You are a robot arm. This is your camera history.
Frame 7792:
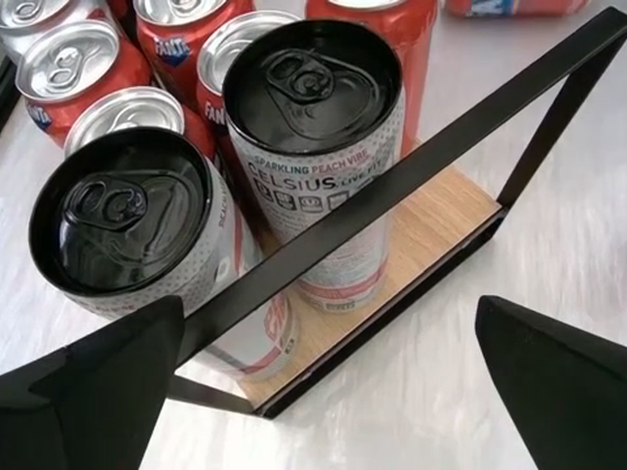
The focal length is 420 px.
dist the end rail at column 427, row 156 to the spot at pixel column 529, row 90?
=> around 4.1 cm
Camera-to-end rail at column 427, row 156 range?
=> around 13.5 cm
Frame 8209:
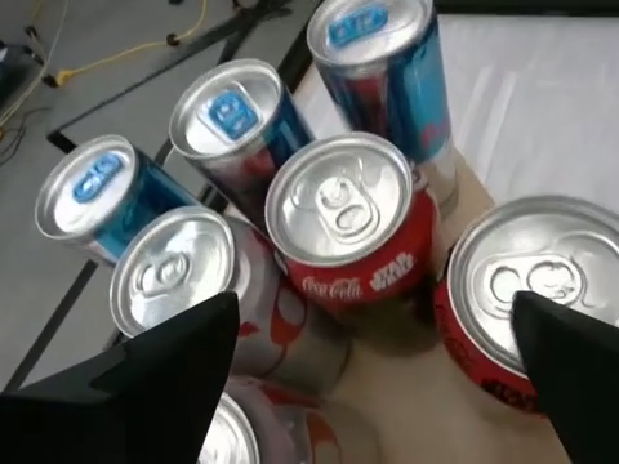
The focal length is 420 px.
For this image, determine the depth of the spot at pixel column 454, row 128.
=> around 33.1 cm
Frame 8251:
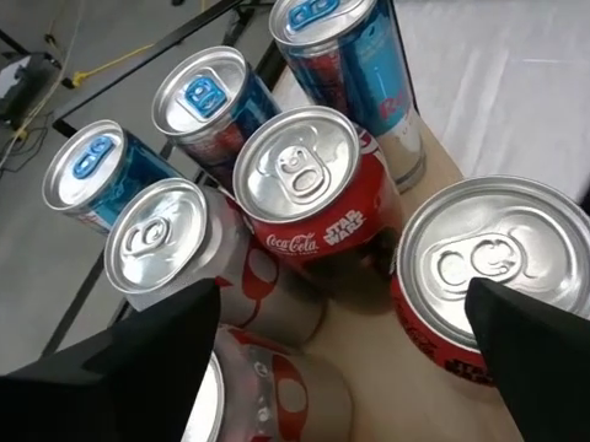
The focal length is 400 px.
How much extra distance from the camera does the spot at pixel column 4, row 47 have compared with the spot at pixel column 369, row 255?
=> around 283.7 cm
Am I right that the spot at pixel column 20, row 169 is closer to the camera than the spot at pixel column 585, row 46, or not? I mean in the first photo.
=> no
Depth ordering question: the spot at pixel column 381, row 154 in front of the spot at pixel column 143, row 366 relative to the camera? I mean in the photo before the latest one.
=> no
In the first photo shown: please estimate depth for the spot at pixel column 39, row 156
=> around 39.4 cm
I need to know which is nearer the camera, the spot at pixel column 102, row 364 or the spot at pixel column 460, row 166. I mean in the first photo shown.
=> the spot at pixel column 102, row 364
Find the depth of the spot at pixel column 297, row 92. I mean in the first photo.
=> around 13.0 cm
